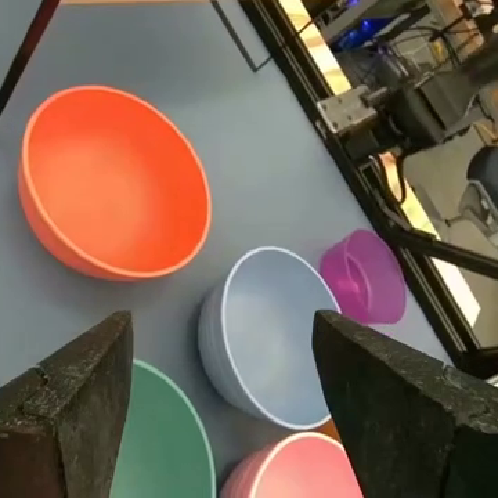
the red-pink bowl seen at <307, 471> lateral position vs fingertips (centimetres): right 9.2
